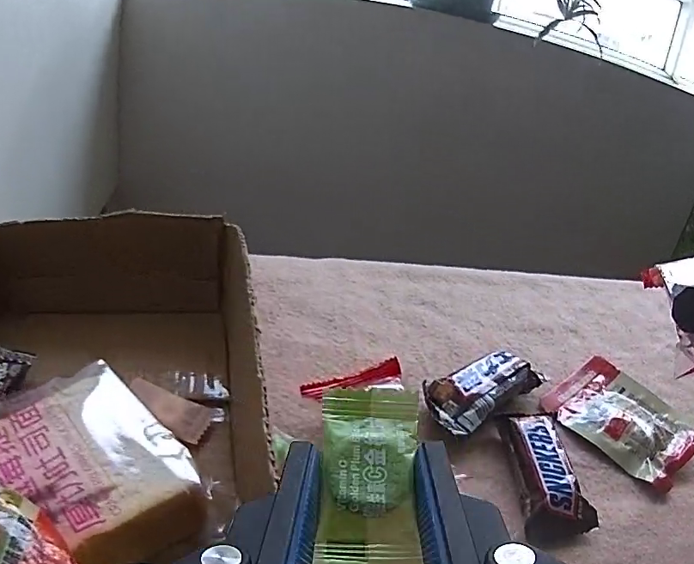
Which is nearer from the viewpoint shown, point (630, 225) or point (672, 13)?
point (630, 225)

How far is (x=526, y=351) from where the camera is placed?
1.117ft

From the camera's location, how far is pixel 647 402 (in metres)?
0.301

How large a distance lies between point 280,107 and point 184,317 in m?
0.528

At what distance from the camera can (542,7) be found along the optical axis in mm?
1428

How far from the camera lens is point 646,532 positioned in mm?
217

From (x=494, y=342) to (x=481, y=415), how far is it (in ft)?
0.286

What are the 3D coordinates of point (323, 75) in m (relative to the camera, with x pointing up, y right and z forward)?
(0.305, -0.036, 0.741)

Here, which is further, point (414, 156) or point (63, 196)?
point (414, 156)

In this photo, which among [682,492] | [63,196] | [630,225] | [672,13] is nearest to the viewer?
[682,492]

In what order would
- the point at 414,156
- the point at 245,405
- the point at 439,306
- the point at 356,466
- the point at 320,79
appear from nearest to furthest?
the point at 356,466, the point at 245,405, the point at 439,306, the point at 320,79, the point at 414,156

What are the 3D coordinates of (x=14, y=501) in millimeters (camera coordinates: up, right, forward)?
(-67, -106, 132)

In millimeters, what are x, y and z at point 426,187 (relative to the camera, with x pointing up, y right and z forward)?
(157, 130, 860)

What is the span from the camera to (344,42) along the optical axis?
718mm

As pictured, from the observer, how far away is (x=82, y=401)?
190mm

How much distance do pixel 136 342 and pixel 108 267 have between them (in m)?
0.049

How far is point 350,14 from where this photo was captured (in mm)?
697

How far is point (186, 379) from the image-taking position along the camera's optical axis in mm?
267

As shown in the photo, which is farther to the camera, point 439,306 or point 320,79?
point 320,79

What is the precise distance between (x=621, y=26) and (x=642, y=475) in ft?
5.744

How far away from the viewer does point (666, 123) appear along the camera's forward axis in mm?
844

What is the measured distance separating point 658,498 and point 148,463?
0.850 ft

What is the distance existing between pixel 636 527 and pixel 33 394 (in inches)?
11.38
